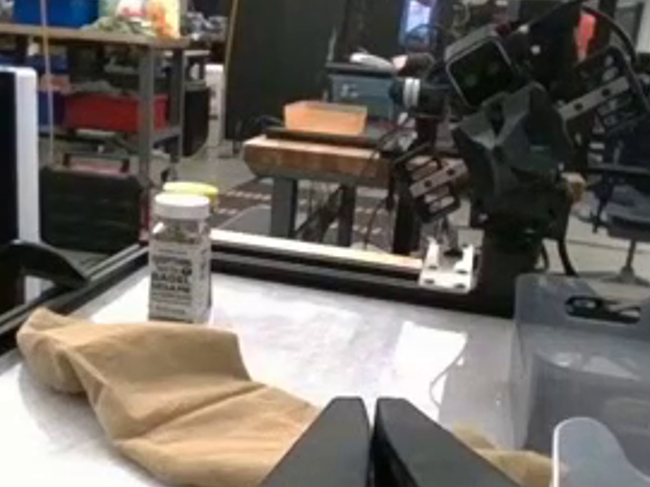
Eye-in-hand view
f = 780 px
1. Distance of the surface at (478, 111) from the lens?
a. 0.60 metres
b. 2.09 metres
c. 1.12 metres
d. 0.32 metres
a
2. Okay, the surface at (293, 53) versus the surface at (73, 61): which one's closer to the camera?
a. the surface at (293, 53)
b. the surface at (73, 61)
a
3. Looking at this photo, what's the depth of the surface at (89, 8)?
a. 4.28 metres
b. 2.14 metres
a
4. Of the surface at (149, 442) and the surface at (281, 385), which lies nearer to the camera?
a. the surface at (149, 442)
b. the surface at (281, 385)
a
5. Give me the depth of the surface at (190, 121).
a. 8.72 metres
b. 15.72 metres
c. 4.84 metres
c
6. How long would a straight line from the surface at (190, 121) to the surface at (89, 8) be?
a. 0.89 metres
b. 0.45 metres
a
